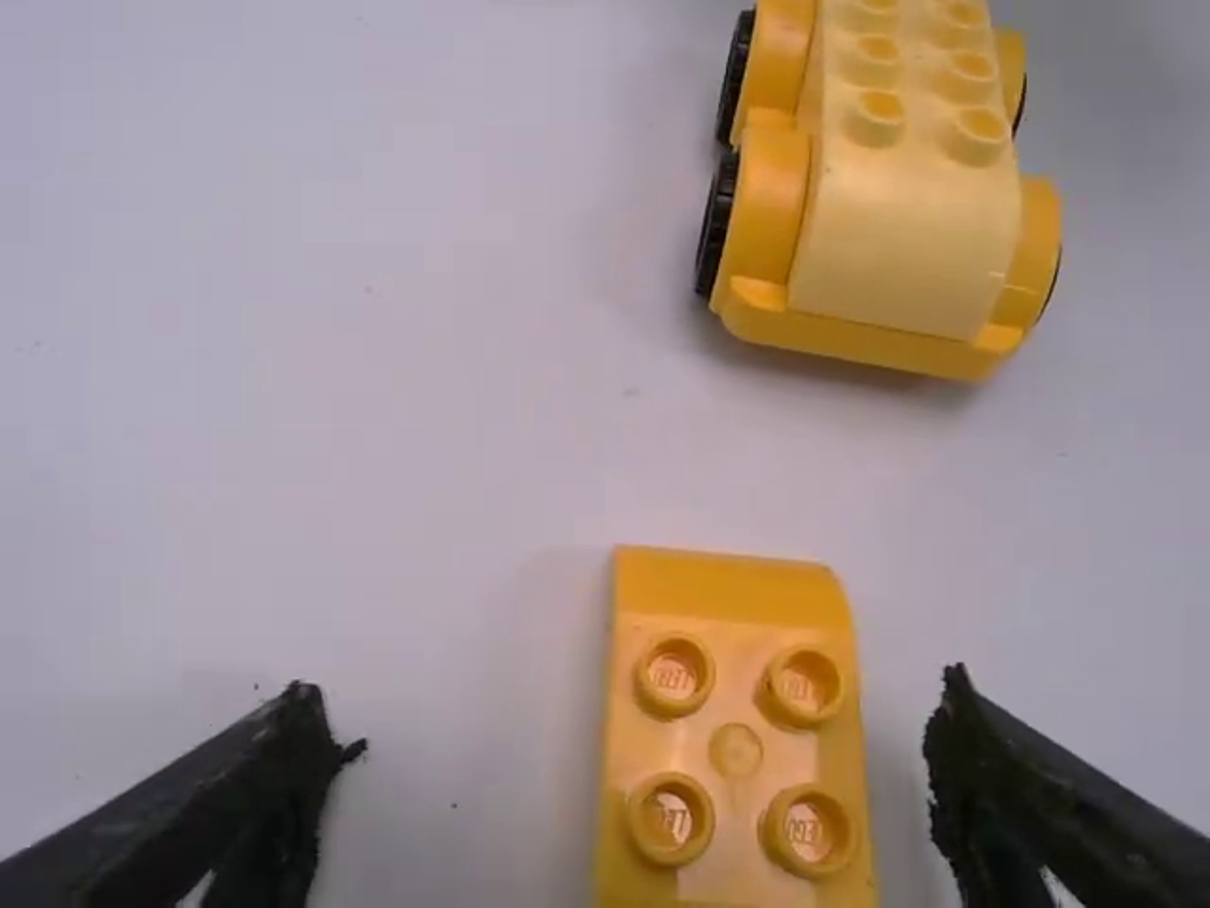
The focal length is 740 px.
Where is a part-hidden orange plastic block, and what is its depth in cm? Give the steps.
Position in the image: (732, 776)
Endpoints: (607, 727), (861, 727)
Size in the image = 861 − 607 = 254 px
True size ≈ 3.1 cm
Depth = focal length × true size / size in the image = 740 × 3.1 / 254 = 9.0 cm
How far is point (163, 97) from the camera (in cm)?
16.5
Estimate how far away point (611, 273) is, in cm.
15.0
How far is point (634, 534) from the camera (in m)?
0.122
